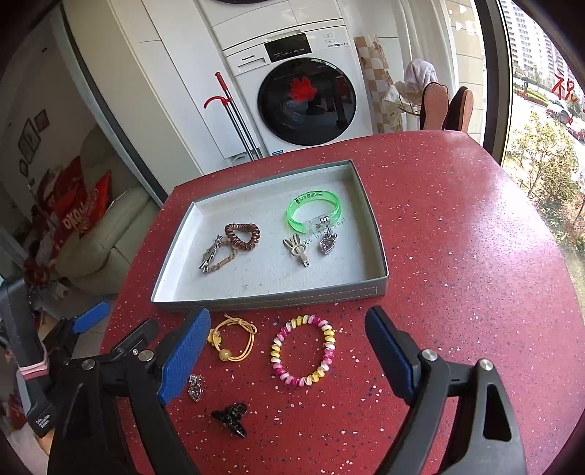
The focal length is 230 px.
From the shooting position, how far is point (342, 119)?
1.01 m

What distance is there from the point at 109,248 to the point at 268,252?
954 millimetres

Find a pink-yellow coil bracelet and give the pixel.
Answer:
[303,350]

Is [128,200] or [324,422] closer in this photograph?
[324,422]

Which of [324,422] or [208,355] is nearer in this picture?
[324,422]

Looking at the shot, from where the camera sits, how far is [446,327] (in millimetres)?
167

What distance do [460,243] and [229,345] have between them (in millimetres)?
298

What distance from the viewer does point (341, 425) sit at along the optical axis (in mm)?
147

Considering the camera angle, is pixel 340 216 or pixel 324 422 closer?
pixel 324 422

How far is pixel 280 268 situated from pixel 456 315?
20.8 cm

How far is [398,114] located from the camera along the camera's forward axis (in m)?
0.76

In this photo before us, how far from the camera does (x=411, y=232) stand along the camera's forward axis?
0.25 m

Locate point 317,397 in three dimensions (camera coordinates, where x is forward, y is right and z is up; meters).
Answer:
(0.171, 0.029, -0.134)

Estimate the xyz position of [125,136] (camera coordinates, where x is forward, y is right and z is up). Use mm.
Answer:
(781, -780, 550)

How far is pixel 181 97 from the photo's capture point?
848 millimetres

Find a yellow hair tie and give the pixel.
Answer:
[234,339]

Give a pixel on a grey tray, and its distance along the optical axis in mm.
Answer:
[175, 255], 329 mm

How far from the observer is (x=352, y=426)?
143 mm

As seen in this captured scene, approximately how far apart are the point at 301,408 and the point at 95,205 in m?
1.59

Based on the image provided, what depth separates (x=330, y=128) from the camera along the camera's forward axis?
41.90 inches
